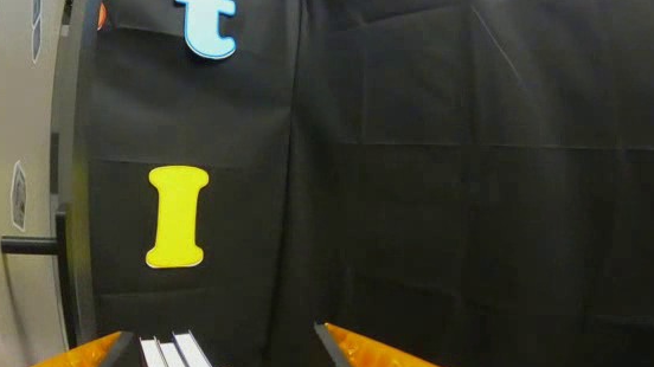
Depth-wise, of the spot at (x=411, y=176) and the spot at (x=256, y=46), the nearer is the spot at (x=411, y=176).
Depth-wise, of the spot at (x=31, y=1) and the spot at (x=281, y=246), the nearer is the spot at (x=31, y=1).
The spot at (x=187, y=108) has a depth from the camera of 993 millimetres.
